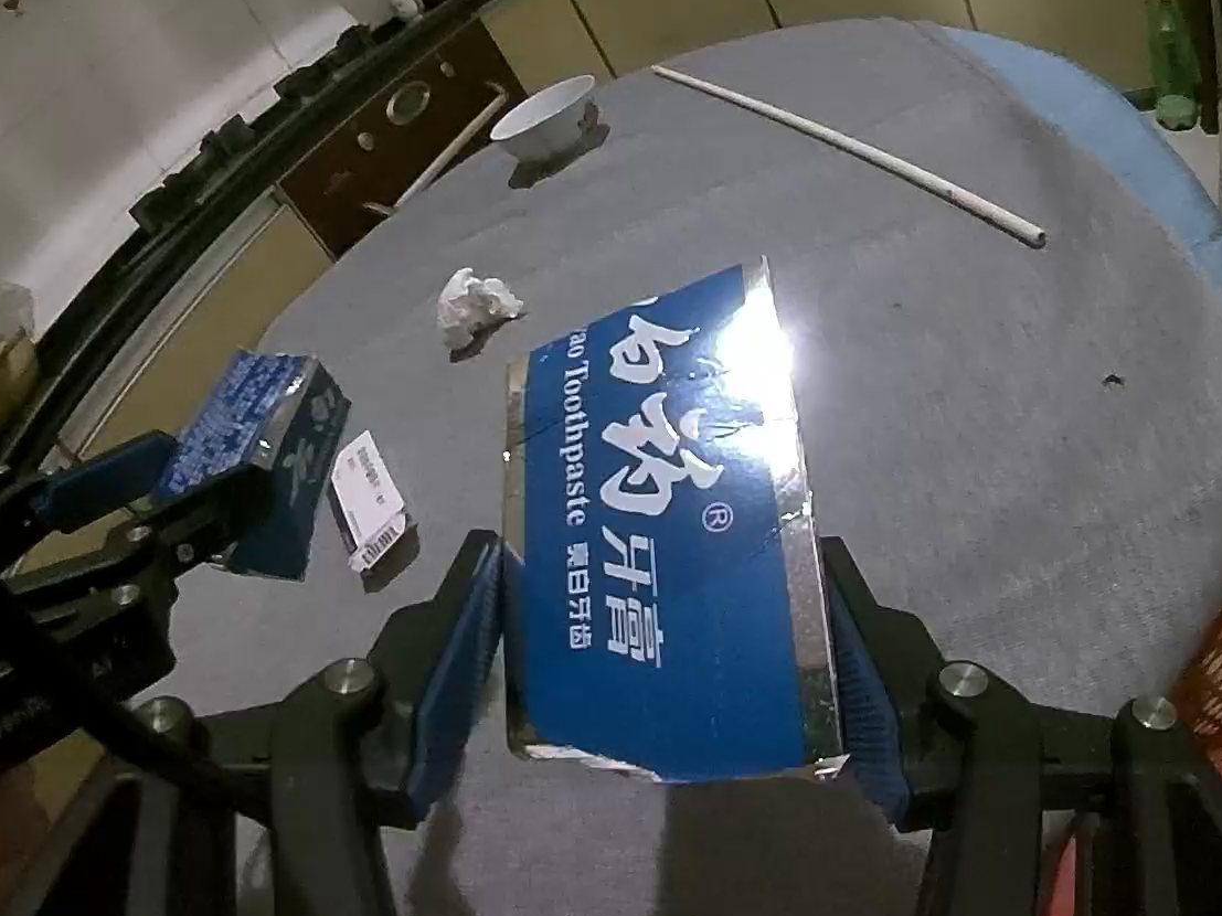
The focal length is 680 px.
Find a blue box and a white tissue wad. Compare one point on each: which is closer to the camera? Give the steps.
Blue box: pixel (669, 642), depth ~ 9.4 cm
White tissue wad: pixel (473, 304), depth ~ 45.7 cm
Compare the depths: 9.4 < 45.7
Answer: blue box
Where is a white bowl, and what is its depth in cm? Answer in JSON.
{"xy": [553, 119], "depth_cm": 60.4}
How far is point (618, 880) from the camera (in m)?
0.180
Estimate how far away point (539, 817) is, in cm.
20.8
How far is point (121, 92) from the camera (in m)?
0.998
